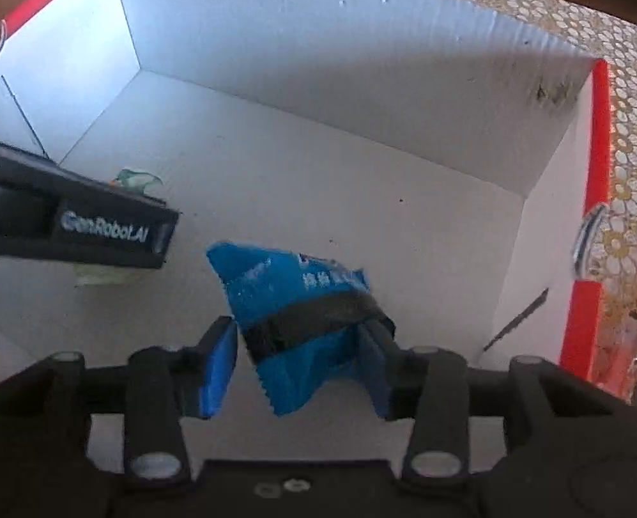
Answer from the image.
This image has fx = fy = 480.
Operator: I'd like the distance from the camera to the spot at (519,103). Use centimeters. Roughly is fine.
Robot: 21 centimeters.
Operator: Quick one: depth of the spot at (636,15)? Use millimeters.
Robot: 1178 millimeters.
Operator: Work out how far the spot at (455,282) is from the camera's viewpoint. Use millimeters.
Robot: 235 millimeters.
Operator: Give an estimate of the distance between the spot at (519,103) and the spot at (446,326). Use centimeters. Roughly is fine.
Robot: 11 centimeters.
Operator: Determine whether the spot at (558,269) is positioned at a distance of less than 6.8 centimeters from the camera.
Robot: Nope.
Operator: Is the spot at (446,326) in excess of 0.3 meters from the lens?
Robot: Nope.
